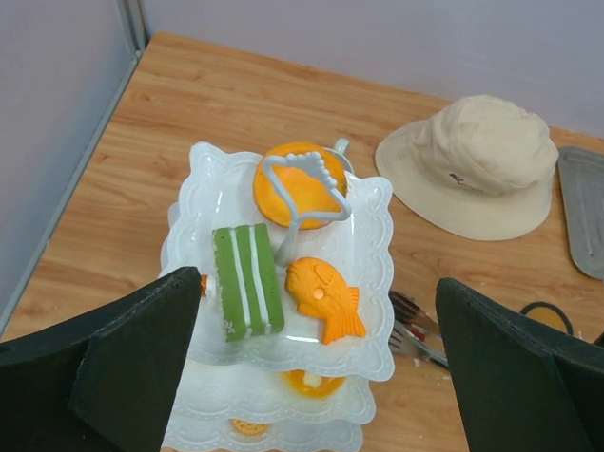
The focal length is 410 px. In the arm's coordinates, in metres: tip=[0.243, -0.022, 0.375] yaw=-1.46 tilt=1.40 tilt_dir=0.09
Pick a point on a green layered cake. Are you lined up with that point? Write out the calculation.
Green layered cake: at (243, 252)
Going straight down, the gripper lands at: (287, 353)
Offset right in the picture ≈ -0.032 m
Offset up in the picture ≈ 0.051 m
Picture right, in the arm's axes = (cos(yaw), sin(yaw)) = (cos(-1.46), sin(-1.46)) = (0.111, -0.994)
Picture up, in the arm's axes = (-sin(yaw), cos(yaw)) = (0.994, 0.111)
Move = offset right * picture right + offset up * picture up = -0.032 * (0.111, -0.994) + 0.051 * (0.994, 0.111) = (0.047, 0.037) m
New position = tip + move = (0.243, -0.022) + (0.047, 0.037) = (0.290, 0.015) m
Distance to move = sqrt(0.047^2 + 0.037^2) = 0.060 m
Lined up (within 0.02 m)? 0.060 >= 0.02, so no
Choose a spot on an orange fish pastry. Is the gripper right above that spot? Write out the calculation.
Orange fish pastry: at (327, 299)
Going straight down, the gripper lands at: (287, 353)
Offset right in the picture ≈ 0.022 m
Offset up in the picture ≈ 0.031 m
Picture right, in the arm's axes = (cos(yaw), sin(yaw)) = (cos(-1.46), sin(-1.46)) = (0.111, -0.994)
Picture up, in the arm's axes = (-sin(yaw), cos(yaw)) = (0.994, 0.111)
Move = offset right * picture right + offset up * picture up = 0.022 * (0.111, -0.994) + 0.031 * (0.994, 0.111) = (0.033, -0.018) m
New position = tip + move = (0.243, -0.022) + (0.033, -0.018) = (0.276, -0.040) m
Distance to move = sqrt(0.033^2 + (-0.018)^2) = 0.038 m
Lined up (within 0.02 m)? 0.038 >= 0.02, so no
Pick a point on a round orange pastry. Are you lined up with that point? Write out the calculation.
Round orange pastry: at (316, 386)
Going straight down, the gripper lands at: (287, 353)
Offset right in the picture ≈ 0.034 m
Offset up in the picture ≈ -0.002 m
Picture right, in the arm's axes = (cos(yaw), sin(yaw)) = (cos(-1.46), sin(-1.46)) = (0.111, -0.994)
Picture up, in the arm's axes = (-sin(yaw), cos(yaw)) = (0.994, 0.111)
Move = offset right * picture right + offset up * picture up = 0.034 * (0.111, -0.994) + (-0.002) * (0.994, 0.111) = (0.002, -0.034) m
New position = tip + move = (0.243, -0.022) + (0.002, -0.034) = (0.245, -0.056) m
Distance to move = sqrt(0.002^2 + (-0.034)^2) = 0.034 m
Lined up (within 0.02 m)? 0.034 >= 0.02, so no
